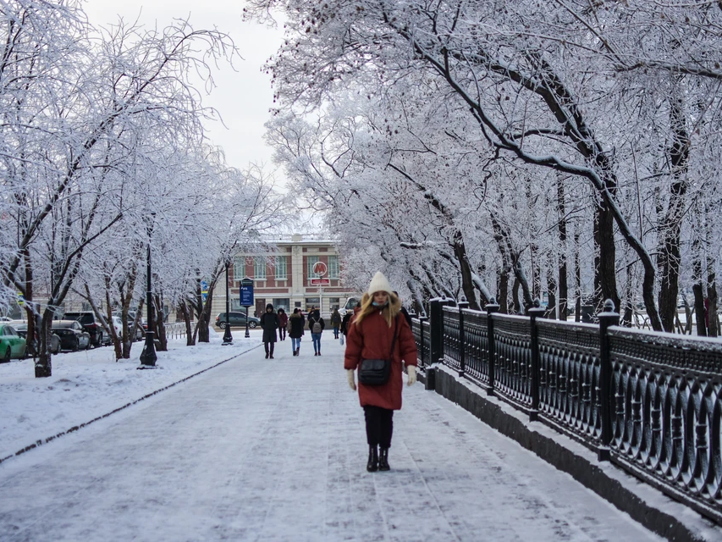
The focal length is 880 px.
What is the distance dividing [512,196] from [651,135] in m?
10.6

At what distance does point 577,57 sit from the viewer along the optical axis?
34.3 ft

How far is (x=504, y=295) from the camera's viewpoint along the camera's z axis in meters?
27.6

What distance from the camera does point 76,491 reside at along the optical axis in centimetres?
761

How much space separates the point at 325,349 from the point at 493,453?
29.0 metres

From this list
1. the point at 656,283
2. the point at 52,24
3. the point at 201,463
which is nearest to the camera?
the point at 201,463

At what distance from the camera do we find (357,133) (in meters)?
33.5

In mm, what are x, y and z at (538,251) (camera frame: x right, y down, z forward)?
(5093, -570, 25183)

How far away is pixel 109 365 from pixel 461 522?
20918mm

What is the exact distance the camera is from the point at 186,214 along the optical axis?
23034 mm

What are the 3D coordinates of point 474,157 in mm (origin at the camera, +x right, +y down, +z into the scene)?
(2358, -2366, 18280)

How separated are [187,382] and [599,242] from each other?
10.1 meters

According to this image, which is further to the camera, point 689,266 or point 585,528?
point 689,266

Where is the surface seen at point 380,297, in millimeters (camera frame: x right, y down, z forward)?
(181, 247, 8155)

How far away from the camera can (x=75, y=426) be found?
12.0 meters

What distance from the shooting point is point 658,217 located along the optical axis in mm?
17707

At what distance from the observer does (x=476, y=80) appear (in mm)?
11669

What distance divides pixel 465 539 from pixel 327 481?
2214 mm

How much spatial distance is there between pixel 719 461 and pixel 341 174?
28.2 m

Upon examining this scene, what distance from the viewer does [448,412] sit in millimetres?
12952

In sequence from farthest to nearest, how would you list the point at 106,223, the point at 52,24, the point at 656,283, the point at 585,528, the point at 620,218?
the point at 656,283, the point at 106,223, the point at 620,218, the point at 52,24, the point at 585,528

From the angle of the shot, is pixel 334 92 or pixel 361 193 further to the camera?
pixel 361 193

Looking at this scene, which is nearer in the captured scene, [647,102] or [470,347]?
[647,102]
